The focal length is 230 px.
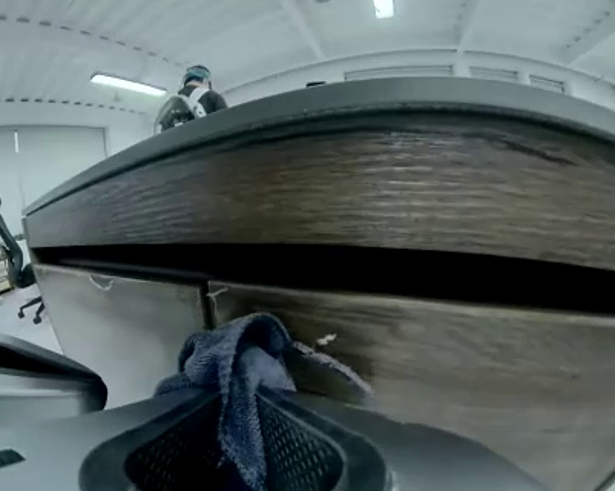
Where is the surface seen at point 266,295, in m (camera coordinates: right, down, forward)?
(-0.020, 0.025, 0.115)

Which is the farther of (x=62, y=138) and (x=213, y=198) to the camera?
(x=62, y=138)

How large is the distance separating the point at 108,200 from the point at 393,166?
6.90 inches

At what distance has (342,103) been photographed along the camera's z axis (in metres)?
0.086

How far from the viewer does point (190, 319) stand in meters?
0.131

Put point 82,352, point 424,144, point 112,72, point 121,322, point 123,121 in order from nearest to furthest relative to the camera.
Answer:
point 424,144
point 121,322
point 82,352
point 112,72
point 123,121

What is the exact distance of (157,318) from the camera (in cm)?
14.0

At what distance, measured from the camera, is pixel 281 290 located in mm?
112

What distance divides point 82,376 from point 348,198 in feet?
0.500

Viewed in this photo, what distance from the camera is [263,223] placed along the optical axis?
106 millimetres

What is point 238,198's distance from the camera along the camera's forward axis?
10.5 centimetres

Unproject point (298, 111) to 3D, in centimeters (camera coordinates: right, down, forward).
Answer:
(-0.2, -5.4, 9.0)

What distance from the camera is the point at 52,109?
82.98 inches

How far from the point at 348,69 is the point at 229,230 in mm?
4082

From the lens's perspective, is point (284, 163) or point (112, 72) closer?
point (284, 163)

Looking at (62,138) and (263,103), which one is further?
(62,138)

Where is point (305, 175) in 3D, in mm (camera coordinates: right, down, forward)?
(0, -29, 97)

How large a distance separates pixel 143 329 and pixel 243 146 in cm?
16.0

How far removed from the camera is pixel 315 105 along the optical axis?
89 millimetres

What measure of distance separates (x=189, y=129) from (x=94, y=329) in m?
0.243

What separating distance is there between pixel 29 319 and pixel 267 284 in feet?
7.628

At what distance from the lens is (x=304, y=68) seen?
129.55 inches

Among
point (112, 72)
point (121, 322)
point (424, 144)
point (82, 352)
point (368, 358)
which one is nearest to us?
point (424, 144)
